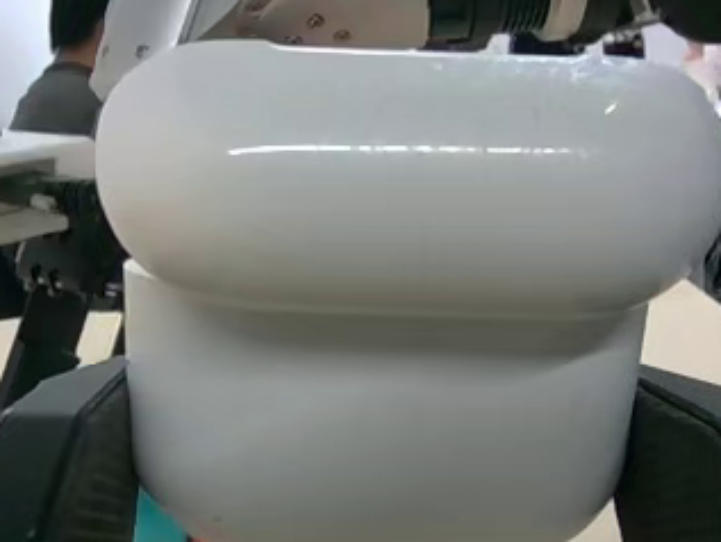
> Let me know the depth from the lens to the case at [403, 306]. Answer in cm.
7.7 centimeters
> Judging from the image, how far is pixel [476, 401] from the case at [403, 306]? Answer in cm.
1.3 centimeters
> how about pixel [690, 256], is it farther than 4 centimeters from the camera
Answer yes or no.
yes
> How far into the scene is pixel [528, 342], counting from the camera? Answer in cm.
8.2 centimeters
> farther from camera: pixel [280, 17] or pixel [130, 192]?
pixel [280, 17]
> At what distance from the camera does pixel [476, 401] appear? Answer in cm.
8.3 centimeters
